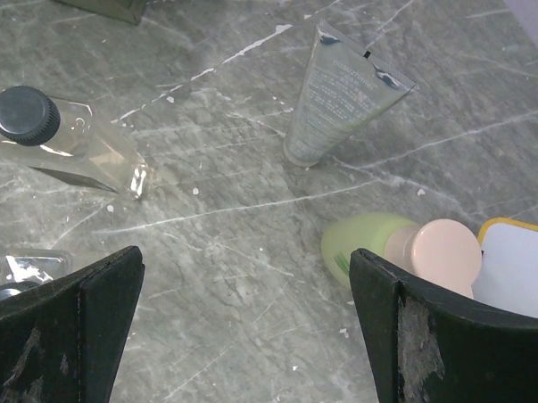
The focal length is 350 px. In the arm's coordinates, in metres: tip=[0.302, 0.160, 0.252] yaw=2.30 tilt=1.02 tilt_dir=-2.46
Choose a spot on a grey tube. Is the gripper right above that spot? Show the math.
Grey tube: pixel (351, 86)
Where the gripper would land: (238, 255)
Error right in the picture ≈ 0.075 m
Error up in the picture ≈ 0.120 m
Picture right, in the arm's axes = (cos(yaw), sin(yaw)) = (cos(2.30), sin(2.30)) = (-0.666, 0.746)
Picture up, in the arm's axes = (-sin(yaw), cos(yaw)) = (-0.746, -0.666)
Move = error right × picture right + error up × picture up = 0.075 × (-0.666, 0.746) + 0.120 × (-0.746, -0.666) = (-0.139, -0.024) m
New position = tip + move = (0.302, 0.160) + (-0.139, -0.024) = (0.163, 0.136) m
Distance to move = √((-0.139)² + (-0.024)²) = 0.141 m
Lined up (within 0.02 m)? 0.141 ≥ 0.02, so no
